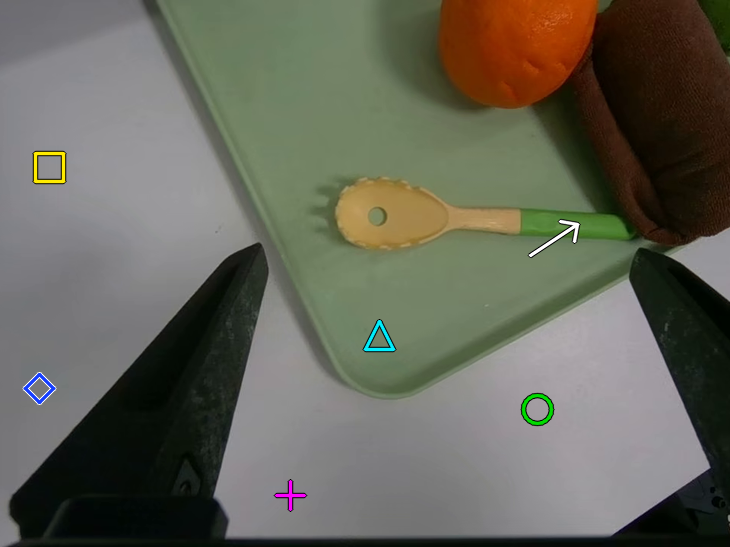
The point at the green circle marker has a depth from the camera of 27.4 centimetres.
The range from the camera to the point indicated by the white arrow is 26.3 centimetres.
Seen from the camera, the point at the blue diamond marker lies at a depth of 24.0 centimetres.
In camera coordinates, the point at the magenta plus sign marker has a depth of 25.5 centimetres.
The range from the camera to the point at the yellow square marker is 24.2 centimetres.
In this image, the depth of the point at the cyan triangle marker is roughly 26.0 centimetres.
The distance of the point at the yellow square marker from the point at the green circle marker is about 28.0 centimetres.
